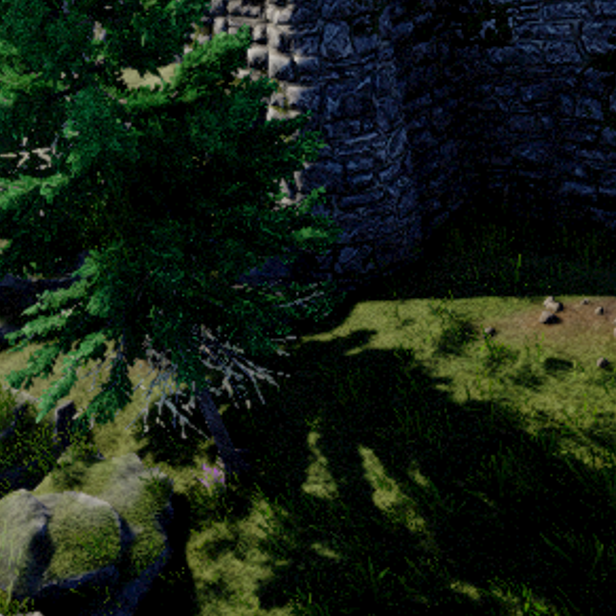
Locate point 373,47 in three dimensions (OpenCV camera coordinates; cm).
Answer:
(130, -573, 1509)

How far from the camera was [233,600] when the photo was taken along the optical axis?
1052 cm

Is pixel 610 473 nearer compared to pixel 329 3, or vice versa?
pixel 610 473

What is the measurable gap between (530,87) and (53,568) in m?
14.7

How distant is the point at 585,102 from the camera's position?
53.8ft

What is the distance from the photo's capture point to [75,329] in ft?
33.1

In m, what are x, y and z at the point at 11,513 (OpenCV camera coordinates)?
(-5.24, 3.61, 11.32)

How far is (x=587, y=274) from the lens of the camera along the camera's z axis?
14665 mm

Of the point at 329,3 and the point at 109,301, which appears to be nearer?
the point at 109,301

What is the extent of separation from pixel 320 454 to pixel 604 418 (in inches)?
174

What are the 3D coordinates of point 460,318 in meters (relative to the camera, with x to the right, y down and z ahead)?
(2.82, 0.15, 14.40)

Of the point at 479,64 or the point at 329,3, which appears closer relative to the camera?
the point at 329,3

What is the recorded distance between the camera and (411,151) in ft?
56.3

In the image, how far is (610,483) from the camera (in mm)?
9994

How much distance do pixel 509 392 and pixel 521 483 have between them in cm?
210

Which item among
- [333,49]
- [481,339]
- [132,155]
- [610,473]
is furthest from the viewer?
[333,49]

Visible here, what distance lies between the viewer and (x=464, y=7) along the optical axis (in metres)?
17.2

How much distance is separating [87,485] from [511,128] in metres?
13.1

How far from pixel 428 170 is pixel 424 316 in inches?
184

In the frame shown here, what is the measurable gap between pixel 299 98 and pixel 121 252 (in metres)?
8.51

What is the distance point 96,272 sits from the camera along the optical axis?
8006 millimetres

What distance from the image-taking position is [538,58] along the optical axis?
16766 millimetres

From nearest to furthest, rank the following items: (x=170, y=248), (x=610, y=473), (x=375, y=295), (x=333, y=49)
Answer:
1. (x=170, y=248)
2. (x=610, y=473)
3. (x=333, y=49)
4. (x=375, y=295)
